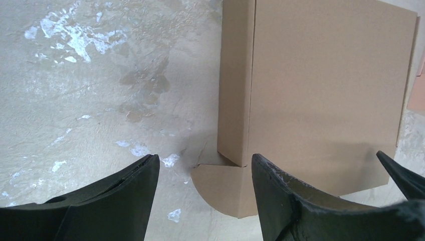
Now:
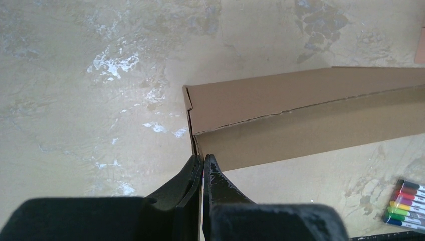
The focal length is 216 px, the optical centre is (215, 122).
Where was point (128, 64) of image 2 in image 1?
[108, 41]
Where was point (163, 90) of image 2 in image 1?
[157, 94]
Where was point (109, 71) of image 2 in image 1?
[70, 44]
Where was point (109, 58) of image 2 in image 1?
[75, 24]
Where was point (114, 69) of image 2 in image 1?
[80, 44]
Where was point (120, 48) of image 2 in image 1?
[98, 13]
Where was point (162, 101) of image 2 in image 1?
[153, 110]
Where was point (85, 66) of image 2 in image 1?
[22, 26]
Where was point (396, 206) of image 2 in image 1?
out of view
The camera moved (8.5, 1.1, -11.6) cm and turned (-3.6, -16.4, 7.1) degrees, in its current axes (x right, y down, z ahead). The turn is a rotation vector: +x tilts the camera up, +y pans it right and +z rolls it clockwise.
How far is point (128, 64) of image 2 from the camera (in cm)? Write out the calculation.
Same point in image 1: (108, 41)
Lens distortion: small
With the camera's turn undone = (108, 41) rotated by (3.6, 16.4, -7.1) degrees = (167, 43)
Disparity in x = 167 - 128 = 39 px
Pixels from centre = 167 - 215 = -48 px
Depth = (focal length * move right - pixels from centre * move ahead) / disparity = (216 * 8.5 - (-48) * (-11.6)) / 39 = (1836 - 556.8) / 39 = 1279.2 / 39 = 32.8 cm
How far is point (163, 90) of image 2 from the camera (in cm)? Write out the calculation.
Same point in image 1: (157, 94)
Lens distortion: small
With the camera's turn undone = (157, 94) rotated by (3.6, 16.4, -7.1) degrees = (216, 85)
Disparity in x = 216 - 163 = 53 px
Pixels from centre = 216 - 215 = 1 px
Depth = (focal length * move right - pixels from centre * move ahead) / disparity = (216 * 8.5 - 1 * (-11.6)) / 53 = (1836 - (-11.6)) / 53 = 1847.6 / 53 = 34.9 cm
